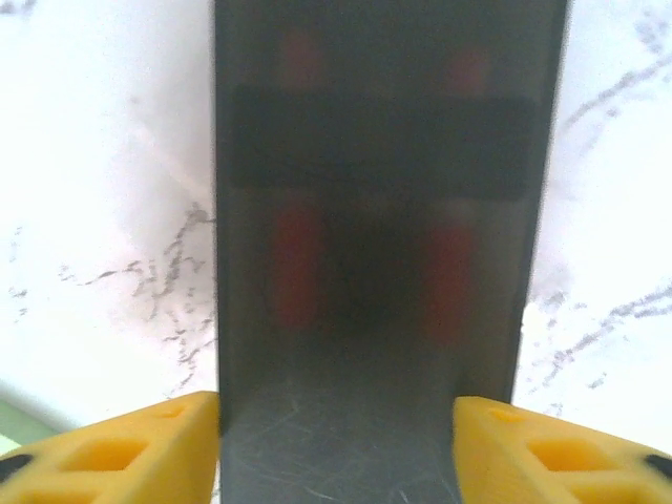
The planar move that aligns the end effector with the slab at pixel <378, 210> is 0.008 meters to the right and 0.043 meters up.
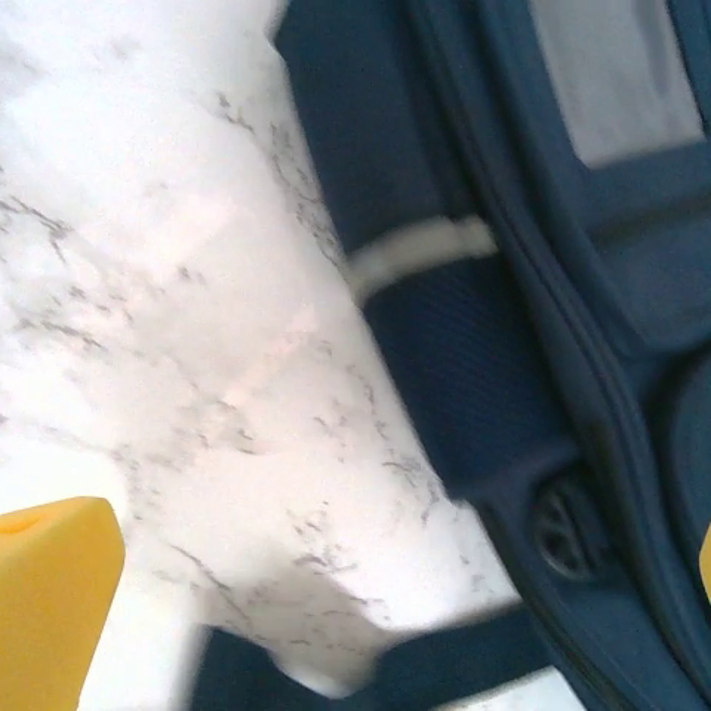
The planar move that aligns the end effector with the dark strap at pixel <496, 645> is 0.029 meters to the right and 0.111 meters down.
